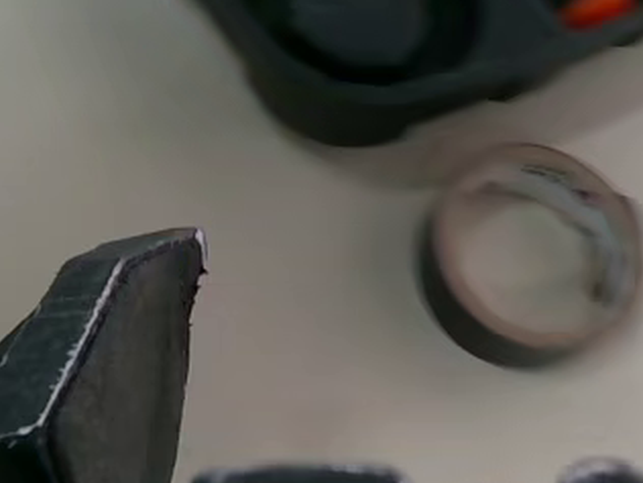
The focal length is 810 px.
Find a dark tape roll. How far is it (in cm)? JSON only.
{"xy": [536, 174], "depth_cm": 19.6}
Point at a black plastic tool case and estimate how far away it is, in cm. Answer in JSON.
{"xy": [485, 37], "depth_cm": 19.5}
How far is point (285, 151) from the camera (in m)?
0.20
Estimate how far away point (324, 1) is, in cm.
19.7
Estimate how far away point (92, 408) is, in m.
0.07
